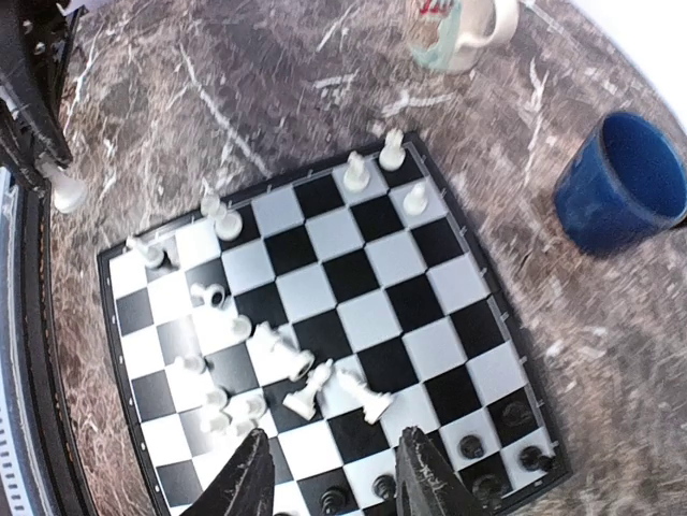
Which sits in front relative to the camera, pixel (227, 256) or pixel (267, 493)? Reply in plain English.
Between pixel (227, 256) and pixel (267, 493), the one more in the foreground is pixel (267, 493).
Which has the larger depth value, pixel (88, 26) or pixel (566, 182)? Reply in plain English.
From the camera's viewpoint, the farther of pixel (88, 26) and pixel (566, 182) is pixel (88, 26).
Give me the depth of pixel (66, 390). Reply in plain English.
From the viewpoint of this photo, pixel (66, 390) is 24.1 cm away.
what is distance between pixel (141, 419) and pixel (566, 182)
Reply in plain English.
Measured point to point, pixel (141, 419) and pixel (566, 182) are 35.1 cm apart.
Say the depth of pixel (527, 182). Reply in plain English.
The camera is separated from pixel (527, 182) by 27.0 cm.
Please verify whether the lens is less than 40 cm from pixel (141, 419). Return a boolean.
true
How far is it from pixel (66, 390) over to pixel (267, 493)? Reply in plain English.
As the crow flies, pixel (66, 390) to pixel (267, 493) is 26.3 cm.
